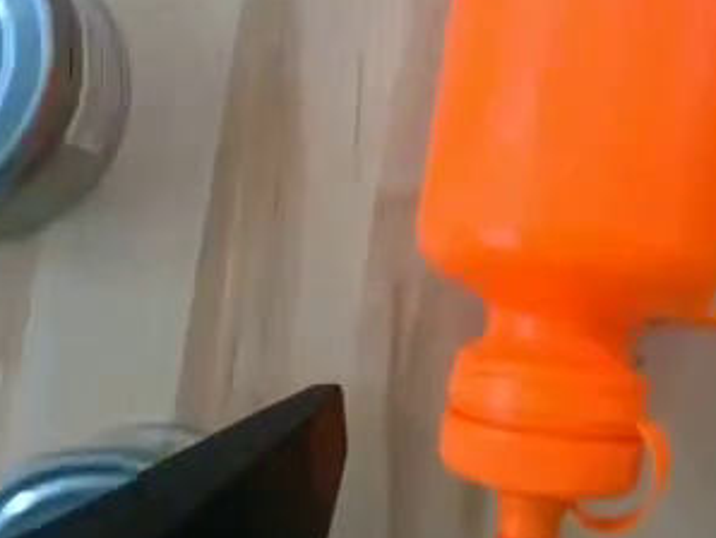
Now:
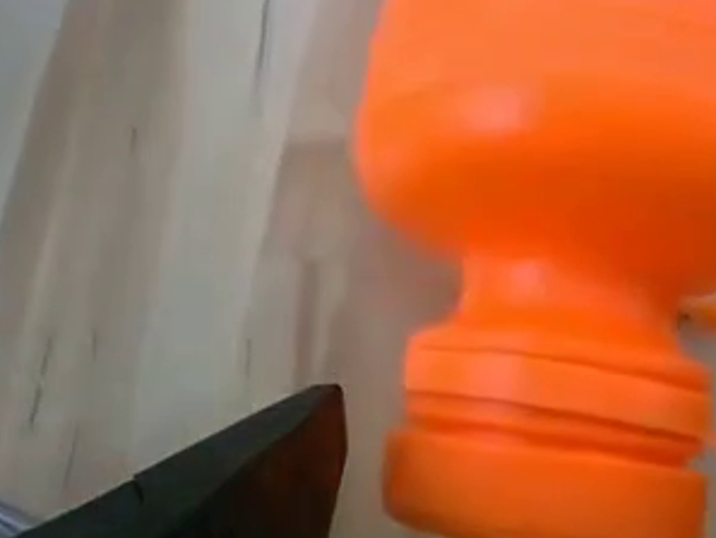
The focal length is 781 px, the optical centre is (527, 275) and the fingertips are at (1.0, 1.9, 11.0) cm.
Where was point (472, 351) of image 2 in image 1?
[484, 373]
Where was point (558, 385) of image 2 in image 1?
[533, 397]
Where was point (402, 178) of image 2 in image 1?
[447, 259]
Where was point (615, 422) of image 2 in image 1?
[565, 419]
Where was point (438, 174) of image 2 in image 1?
[468, 262]
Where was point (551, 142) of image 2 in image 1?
[532, 258]
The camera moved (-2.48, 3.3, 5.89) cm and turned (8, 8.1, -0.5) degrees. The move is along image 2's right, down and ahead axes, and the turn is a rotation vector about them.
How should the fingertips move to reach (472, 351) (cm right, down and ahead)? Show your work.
Same point in image 1: (484, 373)
Lens distortion: small
Without the rotation = (484, 373) rotated by (-8, -8.1, 0.5) degrees = (367, 489)
Parallax in y = 489 - 351 = 138 px
Pixels from centre = 489 - 275 = 214 px
Depth = (focal length * move down - pixels from centre * move ahead) / parallax = (781 * 3.3 - 214 * 5.89) / 138 = (2577.3 - 1260.46) / 138 = 1316.84 / 138 = 9.5 cm
Right of the camera = (x - centre x) * depth / focal length = (472 - 527) * 9.5 / 781 = -0.7 cm
Down from the camera = (y - centre y) * depth / focal length = (351 - 275) * 9.5 / 781 = 0.9 cm
Offset = (right, down, depth) - fingertips = (-0.7, 0.9, 9.5) - (1.0, 1.9, 11.0) = (-1.7, -1.0, -1.5) cm
Between the fingers? maybe
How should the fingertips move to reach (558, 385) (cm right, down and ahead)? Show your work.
Same point in image 1: (533, 397)
Lens distortion: small
Without the rotation = (533, 397) rotated by (-8, -8.1, 0.5) degrees = (419, 513)
Parallax in x = 419 - 558 = -139 px
Pixels from centre = 419 - 527 = -108 px
Depth = (focal length * move right - pixels from centre * move ahead) / parallax = (781 * (-2.48) - (-108) * 5.89) / (-139) = (-1936.88 - (-636.12)) / (-139) = -1300.76 / (-139) = 9.4 cm
Right of the camera = (x - centre x) * depth / focal length = (558 - 527) * 9.4 / 781 = 0.4 cm
Down from the camera = (y - centre y) * depth / focal length = (385 - 275) * 9.4 / 781 = 1.3 cm
Offset = (right, down, depth) - fingertips = (0.4, 1.3, 9.4) - (1.0, 1.9, 11.0) = (-0.6, -0.6, -1.6) cm
Between the fingers? maybe
